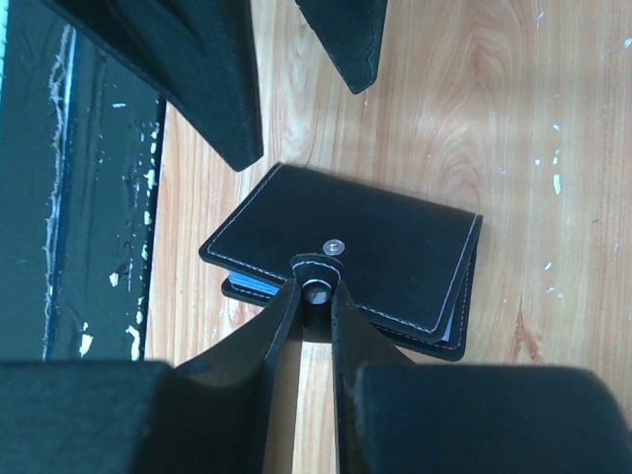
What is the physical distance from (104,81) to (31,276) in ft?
0.425

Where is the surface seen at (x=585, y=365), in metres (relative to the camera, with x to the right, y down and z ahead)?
(0.122, 0.058, 0.186)

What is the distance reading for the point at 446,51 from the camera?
0.207 m

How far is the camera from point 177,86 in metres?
0.117

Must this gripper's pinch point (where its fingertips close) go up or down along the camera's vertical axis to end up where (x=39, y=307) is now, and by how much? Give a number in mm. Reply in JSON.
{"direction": "down", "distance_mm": 25}

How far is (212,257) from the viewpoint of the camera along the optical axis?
0.174m

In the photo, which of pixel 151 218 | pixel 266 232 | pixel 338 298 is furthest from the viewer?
pixel 151 218

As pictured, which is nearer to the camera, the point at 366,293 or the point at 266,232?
the point at 366,293

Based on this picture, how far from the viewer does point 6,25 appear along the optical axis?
28.1 cm

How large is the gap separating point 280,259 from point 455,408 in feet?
0.457

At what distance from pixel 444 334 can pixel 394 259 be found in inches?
1.37

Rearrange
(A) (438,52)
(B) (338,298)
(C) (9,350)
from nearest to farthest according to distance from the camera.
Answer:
1. (B) (338,298)
2. (A) (438,52)
3. (C) (9,350)

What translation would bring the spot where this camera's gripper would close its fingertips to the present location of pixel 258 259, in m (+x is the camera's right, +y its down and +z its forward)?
(-0.023, -0.010, 0.020)

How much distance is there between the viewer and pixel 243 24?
98 millimetres

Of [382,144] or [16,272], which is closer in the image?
[382,144]

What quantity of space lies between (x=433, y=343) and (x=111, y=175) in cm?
21.3

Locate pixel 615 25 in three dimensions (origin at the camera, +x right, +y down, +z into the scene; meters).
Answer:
(0.137, -0.097, 0.186)

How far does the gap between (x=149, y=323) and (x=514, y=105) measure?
228 mm

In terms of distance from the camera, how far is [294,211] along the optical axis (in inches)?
7.37

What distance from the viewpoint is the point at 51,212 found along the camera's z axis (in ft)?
0.873

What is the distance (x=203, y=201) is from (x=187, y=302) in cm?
5.8

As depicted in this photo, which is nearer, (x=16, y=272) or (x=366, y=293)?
(x=366, y=293)

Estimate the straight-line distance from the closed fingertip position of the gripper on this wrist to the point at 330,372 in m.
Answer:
0.087

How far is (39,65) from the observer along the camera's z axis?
273mm

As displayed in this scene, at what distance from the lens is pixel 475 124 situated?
0.663 feet

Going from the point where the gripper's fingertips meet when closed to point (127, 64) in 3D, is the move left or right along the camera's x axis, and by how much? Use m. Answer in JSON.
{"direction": "left", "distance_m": 0.051}

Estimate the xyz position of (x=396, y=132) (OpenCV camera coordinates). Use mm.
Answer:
(41, -53, 213)
